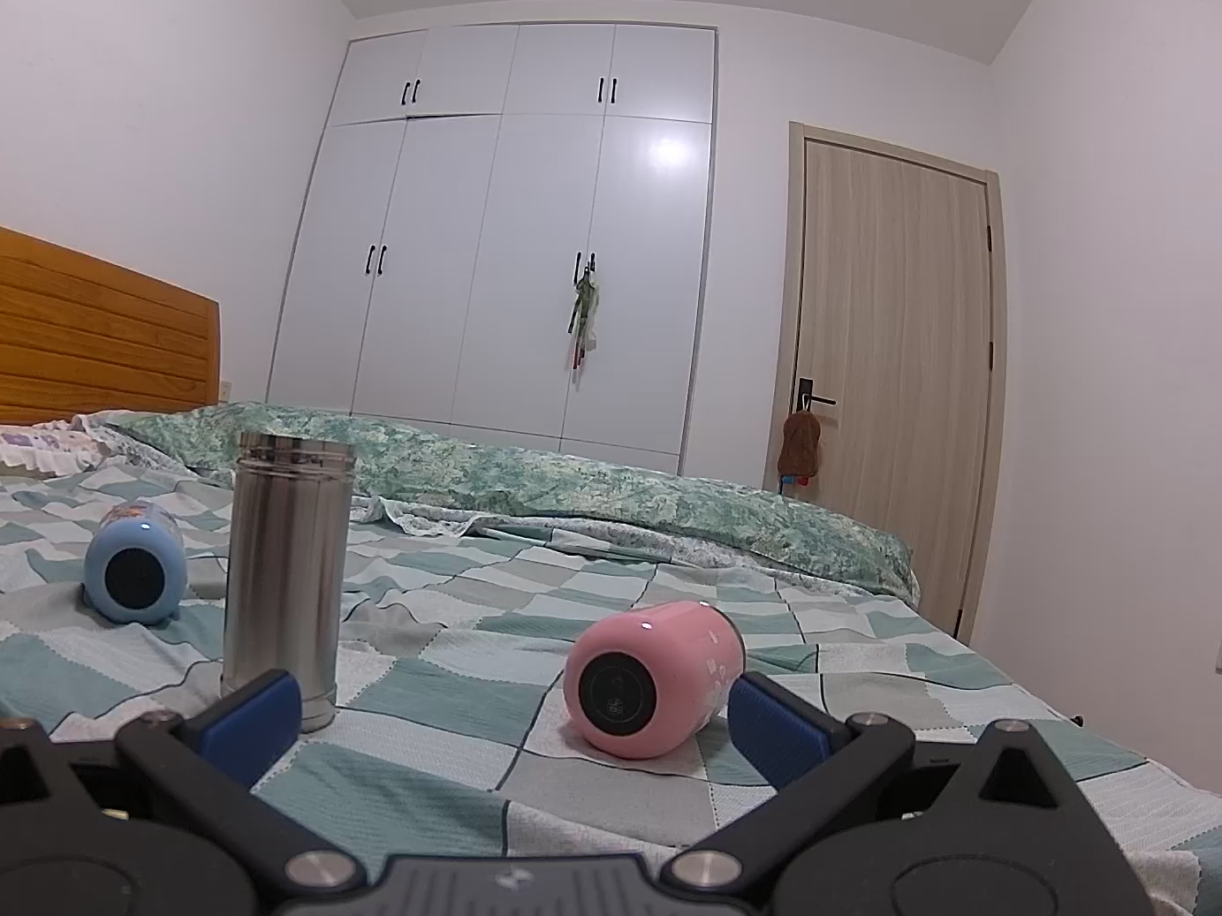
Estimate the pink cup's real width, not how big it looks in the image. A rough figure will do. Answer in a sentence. The span of the pink cup from edge to edge is 8 centimeters.
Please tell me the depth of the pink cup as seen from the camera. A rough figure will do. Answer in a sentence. From the lens, the pink cup is about 33 centimeters away.
